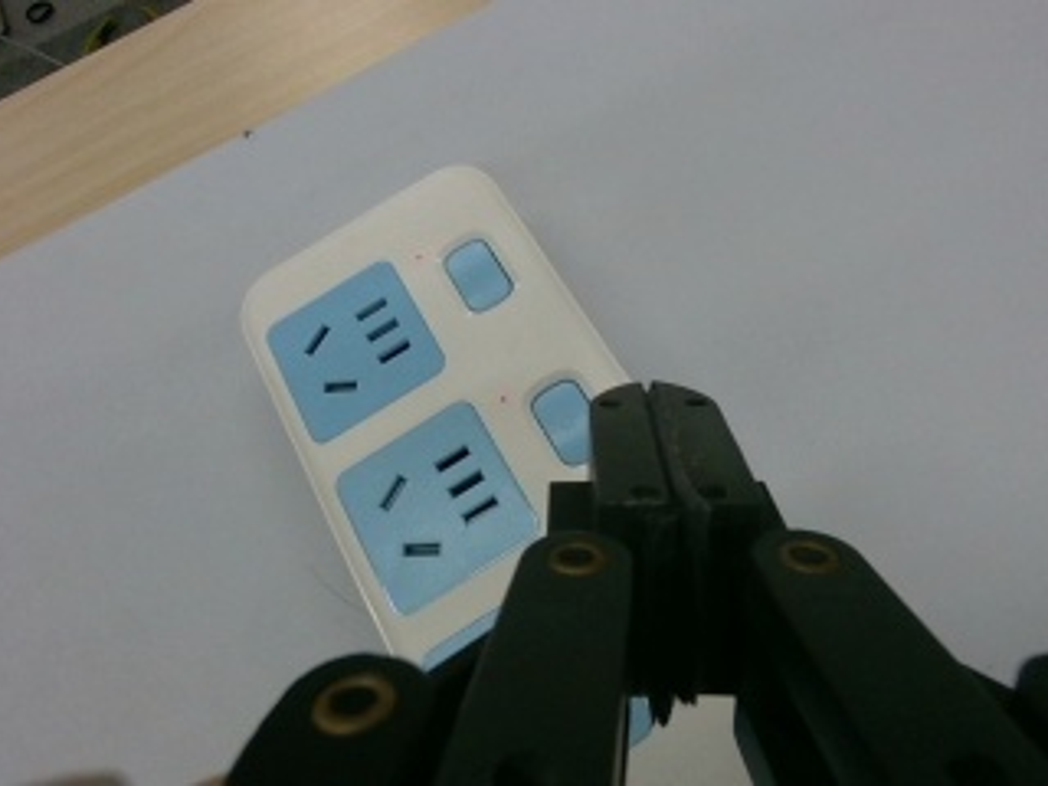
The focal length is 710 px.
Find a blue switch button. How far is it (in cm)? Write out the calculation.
Location: (558, 420)
Edges: (560, 381), (560, 456)
Span in pixels = 456 - 381 = 75 px
Real span ≈ 1.6 cm
Distance = focal length · real span / span in pixels = 710 · 1.6 / 75 = 15.1 cm
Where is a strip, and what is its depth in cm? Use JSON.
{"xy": [388, 352], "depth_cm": 16.0}
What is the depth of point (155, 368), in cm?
20.3
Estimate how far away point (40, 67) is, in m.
1.216
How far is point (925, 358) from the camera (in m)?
0.174
